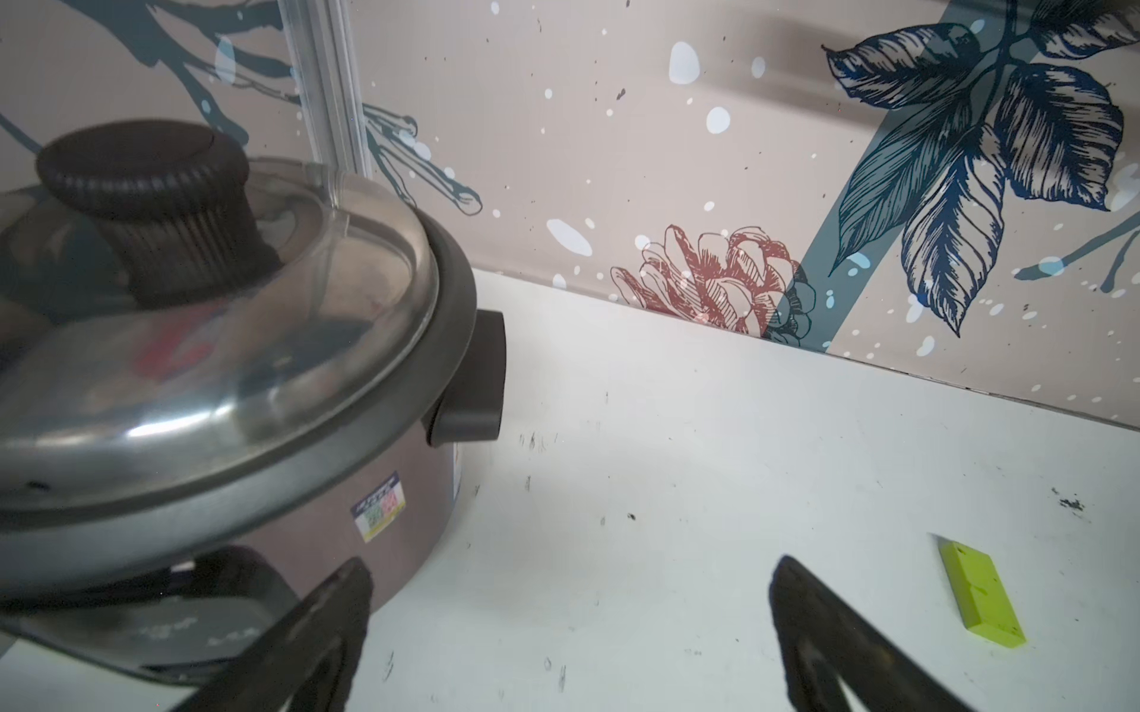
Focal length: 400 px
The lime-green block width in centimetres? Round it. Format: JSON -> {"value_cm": 4}
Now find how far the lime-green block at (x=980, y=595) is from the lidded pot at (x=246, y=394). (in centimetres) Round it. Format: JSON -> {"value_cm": 47}
